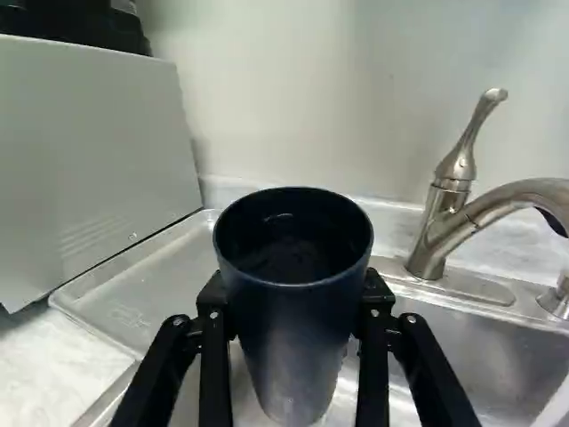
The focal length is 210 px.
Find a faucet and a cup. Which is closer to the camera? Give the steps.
Faucet: at (451, 220), depth ≈ 26.4 cm
Cup: at (293, 245), depth ≈ 16.7 cm
Comparison: 16.7 < 26.4
Closer to the camera: cup
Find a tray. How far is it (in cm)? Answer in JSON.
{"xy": [121, 300], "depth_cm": 30.2}
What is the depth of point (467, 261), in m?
0.388
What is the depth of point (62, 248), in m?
0.279
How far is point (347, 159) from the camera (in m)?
0.420
